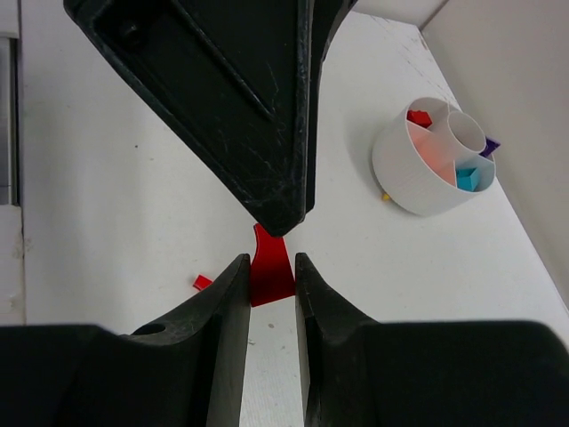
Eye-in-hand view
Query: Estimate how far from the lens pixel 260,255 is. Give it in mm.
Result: 142 mm
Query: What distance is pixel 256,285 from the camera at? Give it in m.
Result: 0.139 m
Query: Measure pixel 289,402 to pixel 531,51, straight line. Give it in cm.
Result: 66.6 cm
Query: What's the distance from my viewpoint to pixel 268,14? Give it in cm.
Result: 10.1 cm
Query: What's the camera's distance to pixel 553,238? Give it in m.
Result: 0.591 m
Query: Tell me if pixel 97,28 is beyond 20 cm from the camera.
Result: No
